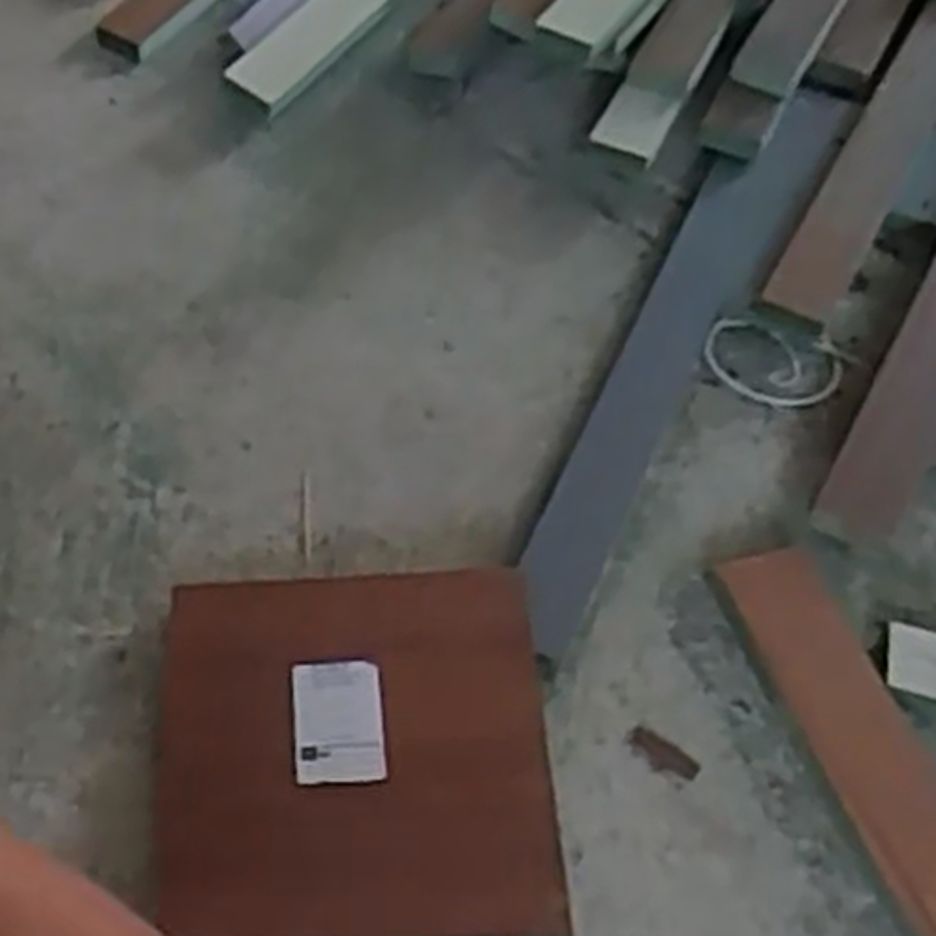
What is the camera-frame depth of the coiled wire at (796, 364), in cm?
82.1
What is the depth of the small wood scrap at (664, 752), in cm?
67.4
